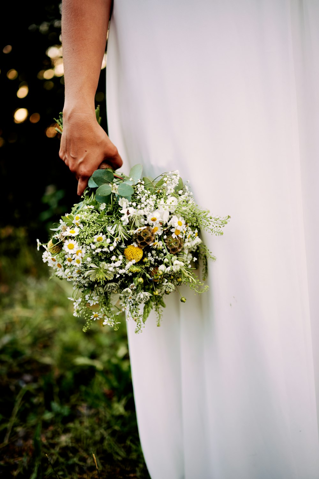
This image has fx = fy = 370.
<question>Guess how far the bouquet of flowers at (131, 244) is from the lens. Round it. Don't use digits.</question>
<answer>Fifty-nine centimetres</answer>
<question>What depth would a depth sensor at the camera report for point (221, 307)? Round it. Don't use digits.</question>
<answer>Sixty-four centimetres</answer>
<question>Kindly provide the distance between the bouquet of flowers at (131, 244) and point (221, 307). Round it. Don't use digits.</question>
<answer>Nineteen centimetres</answer>
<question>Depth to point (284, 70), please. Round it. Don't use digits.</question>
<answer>Fifty-eight centimetres</answer>
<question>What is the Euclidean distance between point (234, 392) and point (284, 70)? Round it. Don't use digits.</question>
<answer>Fifty-five centimetres</answer>
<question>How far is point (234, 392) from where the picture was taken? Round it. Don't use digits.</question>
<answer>Sixty-four centimetres</answer>
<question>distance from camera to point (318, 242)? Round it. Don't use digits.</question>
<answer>Sixty-two centimetres</answer>
